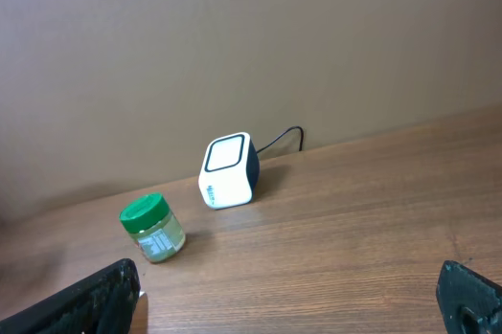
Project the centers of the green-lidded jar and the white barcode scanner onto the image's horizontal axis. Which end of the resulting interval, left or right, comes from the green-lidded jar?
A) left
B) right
A

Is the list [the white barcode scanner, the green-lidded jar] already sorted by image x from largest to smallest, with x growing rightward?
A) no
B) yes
B

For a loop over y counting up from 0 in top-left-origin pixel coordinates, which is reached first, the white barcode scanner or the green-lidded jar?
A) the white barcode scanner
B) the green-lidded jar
A

